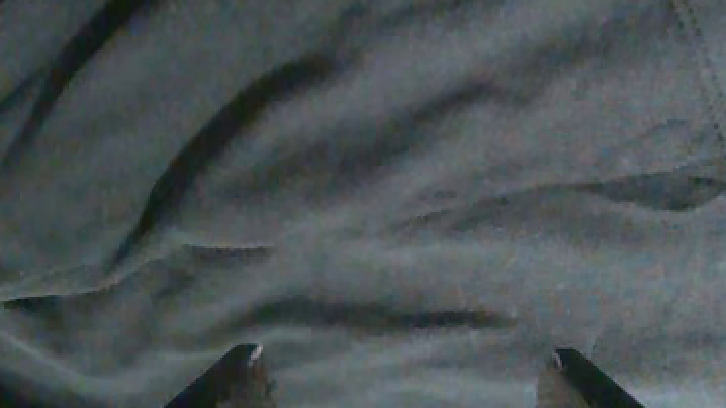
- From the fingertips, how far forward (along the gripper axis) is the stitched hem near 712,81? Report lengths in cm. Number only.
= 8.8
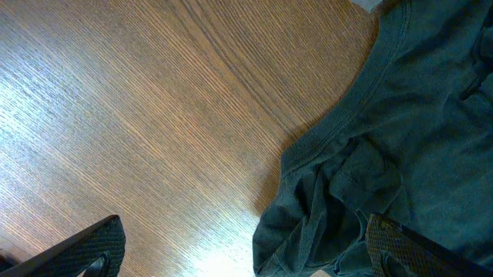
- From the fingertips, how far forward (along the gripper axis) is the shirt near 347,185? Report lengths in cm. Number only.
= 13.1
